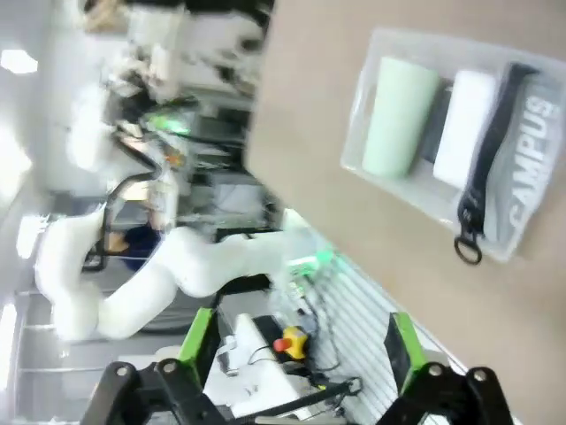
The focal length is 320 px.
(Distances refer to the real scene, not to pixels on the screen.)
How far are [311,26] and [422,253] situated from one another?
1.765 ft

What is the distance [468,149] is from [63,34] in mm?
5225

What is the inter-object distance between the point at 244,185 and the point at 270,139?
5.335ft

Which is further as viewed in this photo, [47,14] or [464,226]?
[47,14]

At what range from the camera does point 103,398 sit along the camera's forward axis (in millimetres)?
77

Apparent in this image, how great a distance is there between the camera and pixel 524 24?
0.259m

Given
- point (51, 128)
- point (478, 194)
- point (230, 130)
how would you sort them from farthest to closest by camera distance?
1. point (51, 128)
2. point (230, 130)
3. point (478, 194)

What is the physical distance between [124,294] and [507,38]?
885 mm

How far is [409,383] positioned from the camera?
0.301 feet

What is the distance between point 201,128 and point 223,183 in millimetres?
443

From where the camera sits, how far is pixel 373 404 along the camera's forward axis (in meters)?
0.702

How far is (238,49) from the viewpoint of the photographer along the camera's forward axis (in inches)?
111.03

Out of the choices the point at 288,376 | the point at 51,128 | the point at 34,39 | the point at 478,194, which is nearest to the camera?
the point at 478,194

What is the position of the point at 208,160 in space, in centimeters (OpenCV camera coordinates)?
(-58.2, -45.6, 240.0)

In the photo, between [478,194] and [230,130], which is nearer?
[478,194]

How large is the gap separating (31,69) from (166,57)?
285.4cm

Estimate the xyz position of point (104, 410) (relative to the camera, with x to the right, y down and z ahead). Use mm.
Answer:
(-56, 59, 76)

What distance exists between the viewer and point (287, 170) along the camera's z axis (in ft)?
2.455

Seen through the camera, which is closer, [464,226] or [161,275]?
[464,226]

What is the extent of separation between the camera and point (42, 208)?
3.671 meters

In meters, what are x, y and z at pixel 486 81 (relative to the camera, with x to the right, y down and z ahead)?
(0.218, -0.148, 0.272)

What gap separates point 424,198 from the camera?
38.7 centimetres

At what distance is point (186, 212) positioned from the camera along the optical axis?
2405 mm
